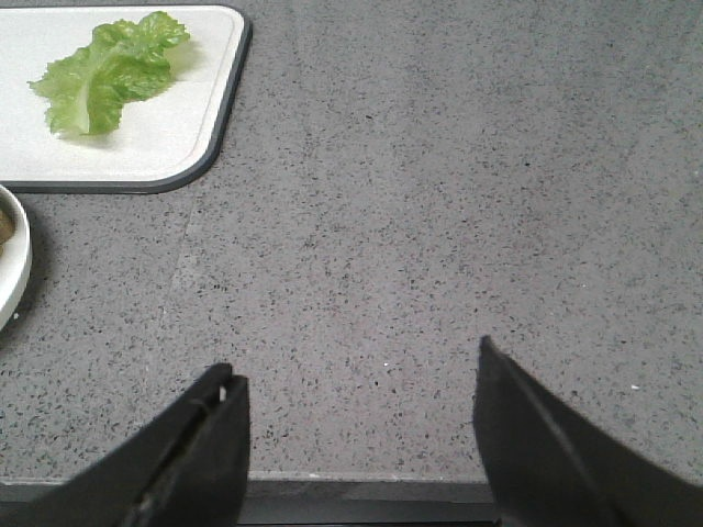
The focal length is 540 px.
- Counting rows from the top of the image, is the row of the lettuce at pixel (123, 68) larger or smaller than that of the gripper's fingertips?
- Smaller
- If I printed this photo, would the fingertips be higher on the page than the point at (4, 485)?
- Yes
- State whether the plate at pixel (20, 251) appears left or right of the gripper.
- Left
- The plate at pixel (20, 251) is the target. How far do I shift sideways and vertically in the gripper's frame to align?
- Left: 210 mm, down: 50 mm
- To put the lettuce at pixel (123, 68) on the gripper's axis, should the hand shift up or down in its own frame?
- Up
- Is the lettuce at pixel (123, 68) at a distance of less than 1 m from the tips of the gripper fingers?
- Yes
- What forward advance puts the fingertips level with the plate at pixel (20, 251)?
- 220 mm
